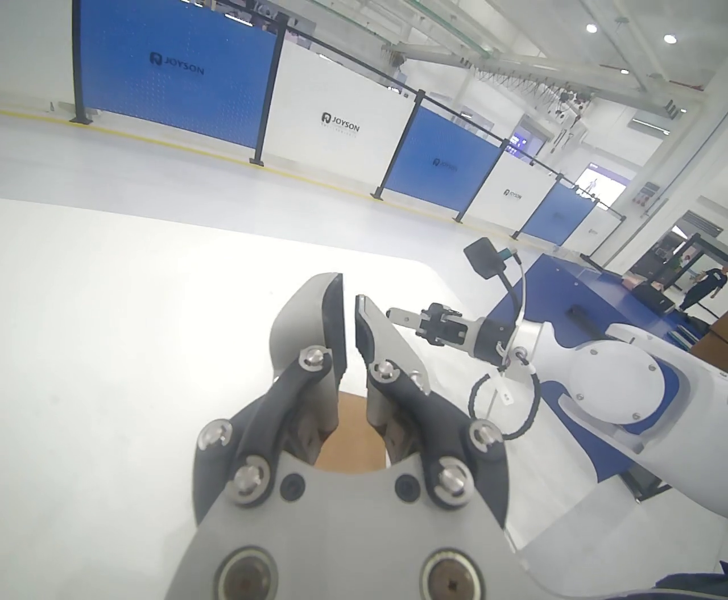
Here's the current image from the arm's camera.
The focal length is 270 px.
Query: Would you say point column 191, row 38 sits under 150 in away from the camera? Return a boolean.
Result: True
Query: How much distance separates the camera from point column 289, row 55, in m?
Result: 2.220
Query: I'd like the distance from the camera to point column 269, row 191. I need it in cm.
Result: 242.9
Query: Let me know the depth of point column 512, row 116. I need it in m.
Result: 4.897
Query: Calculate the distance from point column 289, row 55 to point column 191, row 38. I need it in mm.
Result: 764
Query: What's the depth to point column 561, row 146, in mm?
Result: 5137
